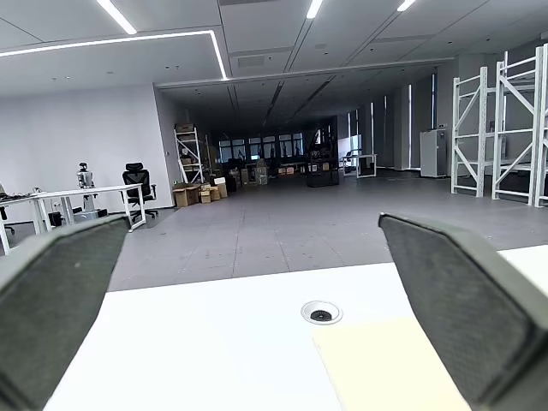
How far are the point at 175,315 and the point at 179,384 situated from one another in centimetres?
15.0

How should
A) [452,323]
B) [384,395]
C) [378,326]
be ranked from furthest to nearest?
[378,326] → [384,395] → [452,323]

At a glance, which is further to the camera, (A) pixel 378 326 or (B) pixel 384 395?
(A) pixel 378 326

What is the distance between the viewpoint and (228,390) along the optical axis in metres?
0.29

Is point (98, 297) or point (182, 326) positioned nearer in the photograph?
point (98, 297)

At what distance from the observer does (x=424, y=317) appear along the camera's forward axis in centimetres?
7.2

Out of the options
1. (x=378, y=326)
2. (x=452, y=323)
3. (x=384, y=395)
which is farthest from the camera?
(x=378, y=326)

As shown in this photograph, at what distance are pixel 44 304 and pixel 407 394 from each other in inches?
12.90

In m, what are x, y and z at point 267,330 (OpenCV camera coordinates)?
(-0.007, 0.171, 0.385)

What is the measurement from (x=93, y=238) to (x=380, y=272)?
518 mm

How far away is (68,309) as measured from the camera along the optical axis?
6.4 cm

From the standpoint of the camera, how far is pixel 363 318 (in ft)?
1.27

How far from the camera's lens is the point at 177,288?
530 millimetres

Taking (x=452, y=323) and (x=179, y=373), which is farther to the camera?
(x=179, y=373)

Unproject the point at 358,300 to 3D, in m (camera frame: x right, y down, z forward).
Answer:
(0.144, 0.143, 0.431)

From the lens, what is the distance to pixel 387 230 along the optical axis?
0.09 metres

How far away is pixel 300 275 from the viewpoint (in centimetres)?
53.3

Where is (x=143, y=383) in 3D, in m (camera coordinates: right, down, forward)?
(-0.154, 0.202, 0.312)

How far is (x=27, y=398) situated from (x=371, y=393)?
0.31m

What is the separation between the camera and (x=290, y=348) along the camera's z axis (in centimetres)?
34.5

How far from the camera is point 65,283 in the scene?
2.47 inches

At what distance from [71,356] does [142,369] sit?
33.2 cm
